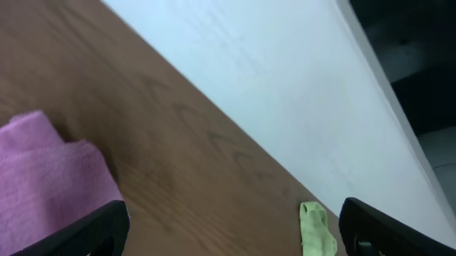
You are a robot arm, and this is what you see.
**Question:** Where does the pink cloth at [58, 183] sit laterally compared with the fingertips? A rough figure will do. Answer in a sentence.
**Answer:** It comes to 6 in to the left.

**Question:** Looking down the gripper's axis, how far ahead of the tips is the pink cloth at [58, 183]? A rough figure will do. Tell me briefly.
**Answer:** Estimated 4 in.

